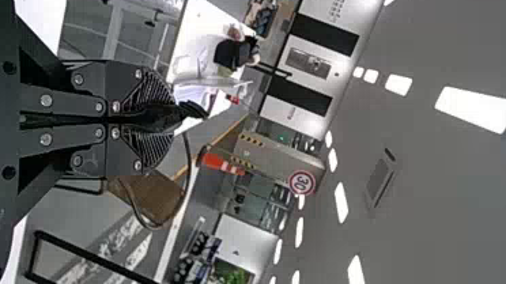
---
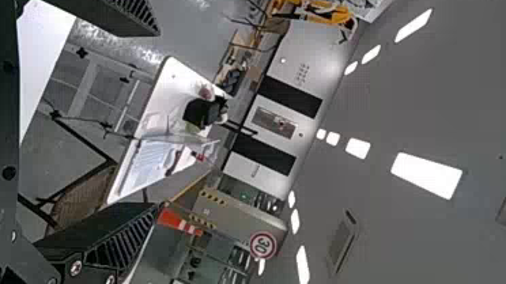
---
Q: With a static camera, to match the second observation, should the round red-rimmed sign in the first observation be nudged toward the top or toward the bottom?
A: Toward the bottom.
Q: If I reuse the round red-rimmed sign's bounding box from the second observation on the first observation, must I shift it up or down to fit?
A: Up.
